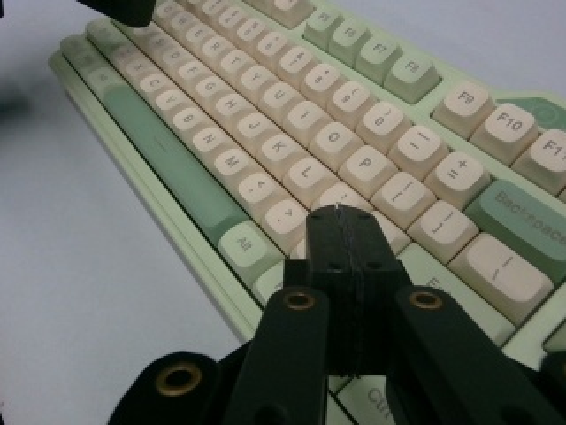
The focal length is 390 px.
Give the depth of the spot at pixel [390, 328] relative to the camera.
2.9 inches
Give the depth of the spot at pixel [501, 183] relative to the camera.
5.0 inches
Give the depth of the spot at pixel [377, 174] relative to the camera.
5.7 inches
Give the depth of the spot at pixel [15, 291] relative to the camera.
7.5 inches
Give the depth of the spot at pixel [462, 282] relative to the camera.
4.7 inches
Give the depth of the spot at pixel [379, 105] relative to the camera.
6.2 inches
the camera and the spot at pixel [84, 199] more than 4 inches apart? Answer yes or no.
yes
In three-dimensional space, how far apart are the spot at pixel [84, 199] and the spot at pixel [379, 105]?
6.3 inches
